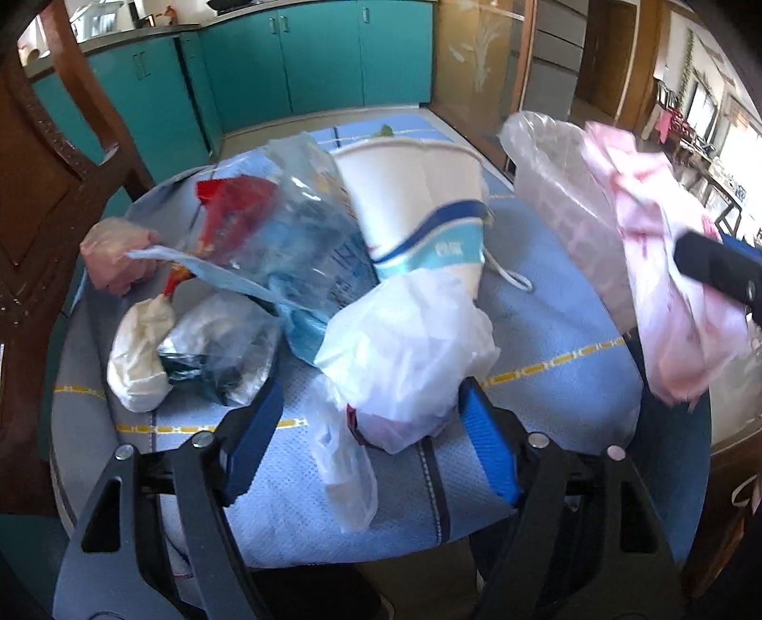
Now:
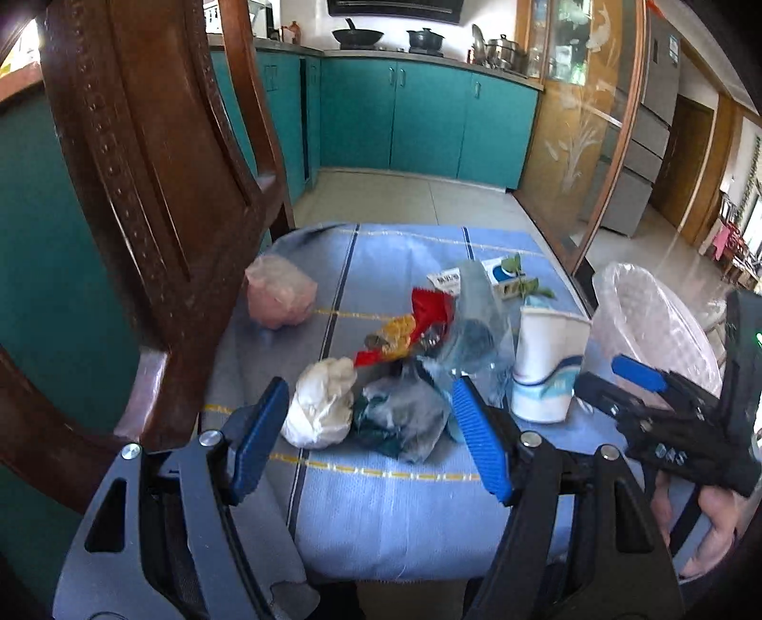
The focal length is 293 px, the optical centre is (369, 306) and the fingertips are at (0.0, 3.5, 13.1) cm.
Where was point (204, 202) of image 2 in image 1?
[28, 198]
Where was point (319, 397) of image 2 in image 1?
[127, 345]
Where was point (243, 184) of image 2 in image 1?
[72, 165]
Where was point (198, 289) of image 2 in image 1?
[28, 275]
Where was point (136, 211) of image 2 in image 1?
out of view
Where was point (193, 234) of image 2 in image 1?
[20, 229]
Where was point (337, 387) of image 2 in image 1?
[150, 330]
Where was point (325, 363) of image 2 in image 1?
[137, 306]
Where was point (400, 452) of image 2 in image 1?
[224, 394]
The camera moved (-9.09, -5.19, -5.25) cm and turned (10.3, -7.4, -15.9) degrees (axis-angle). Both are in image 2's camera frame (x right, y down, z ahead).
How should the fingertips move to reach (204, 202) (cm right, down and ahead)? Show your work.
In image 1: (28, 198)
Lens distortion: too large to triangulate
Depth ~ 19.0 cm
Right of the camera ~ -12.8 cm
Down from the camera ~ -8.0 cm
Offset = (right, down, depth) - fingertips = (-12.8, -8.0, 19.0) - (0.0, 3.5, 13.1) = (-12.8, -11.5, 5.9) cm
Between the fingers? no
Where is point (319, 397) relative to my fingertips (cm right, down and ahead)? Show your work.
In image 1: (127, 345)
Lens distortion: too large to triangulate
Depth ~ 18.9 cm
Right of the camera ~ -3.4 cm
Down from the camera ~ 6.1 cm
Offset = (right, down, depth) - fingertips = (-3.4, 6.1, 18.9) - (0.0, 3.5, 13.1) = (-3.4, 2.6, 5.8) cm
Between the fingers? no
